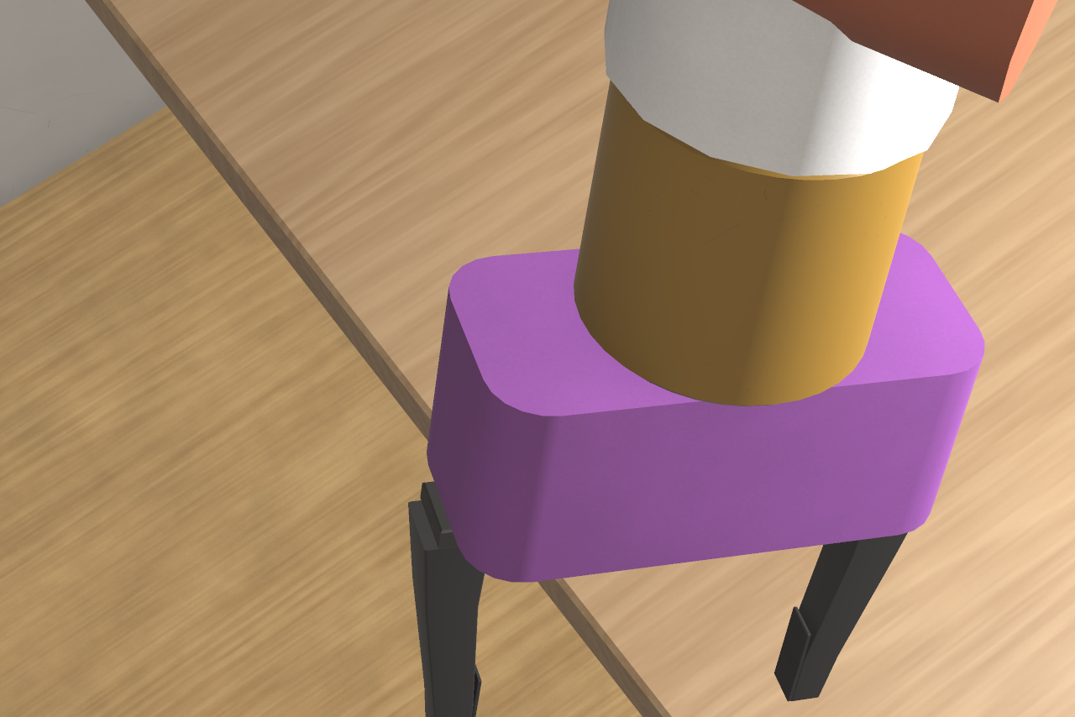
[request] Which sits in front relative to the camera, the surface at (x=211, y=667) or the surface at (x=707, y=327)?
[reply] surface at (x=707, y=327)
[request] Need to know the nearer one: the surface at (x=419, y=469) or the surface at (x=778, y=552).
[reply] surface at (x=778, y=552)
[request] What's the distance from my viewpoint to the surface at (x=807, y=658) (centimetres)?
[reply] 60.9
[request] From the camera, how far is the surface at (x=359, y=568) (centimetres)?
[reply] 152.3
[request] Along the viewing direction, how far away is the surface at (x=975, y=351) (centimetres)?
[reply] 52.3
